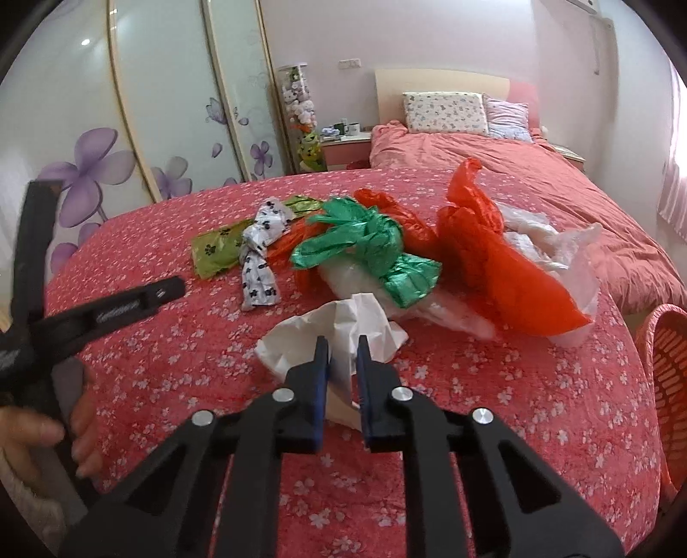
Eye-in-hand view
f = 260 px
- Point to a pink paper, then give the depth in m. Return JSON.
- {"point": null, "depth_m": null}
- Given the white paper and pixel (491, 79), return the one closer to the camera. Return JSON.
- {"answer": "white paper"}
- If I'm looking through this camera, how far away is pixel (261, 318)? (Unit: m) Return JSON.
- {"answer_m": 0.22}
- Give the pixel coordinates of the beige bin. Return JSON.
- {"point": null}
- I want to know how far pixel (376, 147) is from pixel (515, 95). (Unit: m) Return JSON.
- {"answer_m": 1.46}
